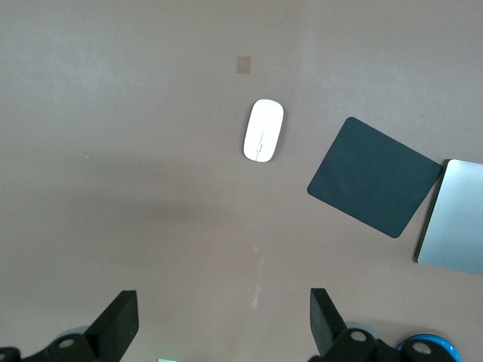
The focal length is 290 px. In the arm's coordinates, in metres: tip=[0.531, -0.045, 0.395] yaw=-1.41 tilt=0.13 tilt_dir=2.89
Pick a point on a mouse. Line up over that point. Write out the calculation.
Mouse: at (264, 127)
Going straight down, the gripper lands at: (249, 172)
Offset right in the picture ≈ 0.028 m
Offset up in the picture ≈ 0.085 m
Picture right, in the arm's axes = (cos(yaw), sin(yaw)) = (cos(-1.41), sin(-1.41)) = (0.160, -0.987)
Picture up, in the arm's axes = (-sin(yaw), cos(yaw)) = (0.987, 0.160)
Move = offset right · picture right + offset up · picture up = 0.028 · (0.160, -0.987) + 0.085 · (0.987, 0.160) = (0.088, -0.014) m
Target = tip + move = (0.531, -0.045) + (0.088, -0.014) = (0.619, -0.059) m
Length of the move = √(0.088² + (-0.014)²) = 0.089 m
Lined up already (within 0.02 m)? 0.089 ≥ 0.02, so no
